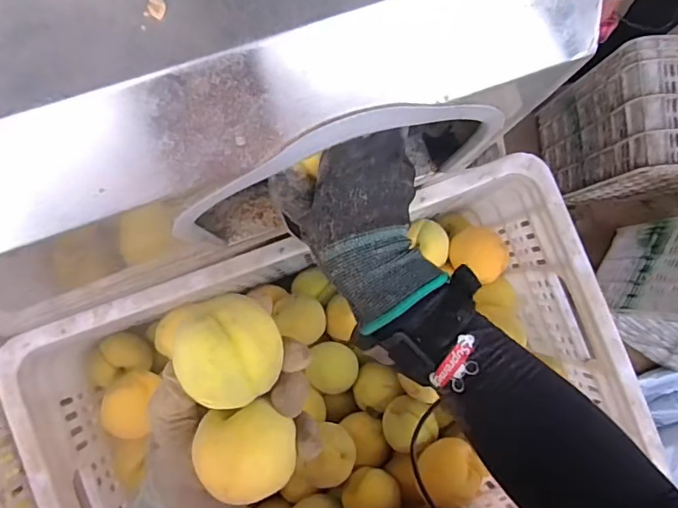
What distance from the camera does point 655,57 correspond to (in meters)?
1.058

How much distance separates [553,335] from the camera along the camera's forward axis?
1.993ft

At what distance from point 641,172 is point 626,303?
42.0 cm

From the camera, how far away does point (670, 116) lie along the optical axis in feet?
3.491

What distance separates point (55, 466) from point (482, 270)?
0.476 meters

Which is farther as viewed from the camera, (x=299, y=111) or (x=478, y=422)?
(x=478, y=422)

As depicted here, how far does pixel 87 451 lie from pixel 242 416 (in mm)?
309

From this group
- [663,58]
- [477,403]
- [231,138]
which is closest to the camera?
[231,138]

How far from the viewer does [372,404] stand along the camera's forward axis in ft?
2.126

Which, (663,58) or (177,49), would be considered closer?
(177,49)

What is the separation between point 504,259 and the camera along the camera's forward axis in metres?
0.621

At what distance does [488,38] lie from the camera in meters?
0.223

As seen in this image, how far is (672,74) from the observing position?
106.7 cm

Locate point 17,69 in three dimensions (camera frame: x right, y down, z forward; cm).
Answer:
(-11.5, -6.6, 19.7)

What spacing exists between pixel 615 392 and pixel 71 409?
54.2 centimetres

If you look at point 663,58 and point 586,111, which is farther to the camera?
point 586,111

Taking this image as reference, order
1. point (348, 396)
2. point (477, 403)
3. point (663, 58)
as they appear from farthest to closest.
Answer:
point (663, 58) → point (348, 396) → point (477, 403)

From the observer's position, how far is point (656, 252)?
4.328ft

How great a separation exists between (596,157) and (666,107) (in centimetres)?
21.5

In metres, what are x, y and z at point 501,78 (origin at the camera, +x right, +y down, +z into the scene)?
(0.073, -0.079, 0.233)

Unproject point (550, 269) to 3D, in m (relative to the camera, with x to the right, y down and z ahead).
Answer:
(0.228, 0.017, 0.552)

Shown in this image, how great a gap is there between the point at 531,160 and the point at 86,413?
0.524 meters

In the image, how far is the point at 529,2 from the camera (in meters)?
0.217
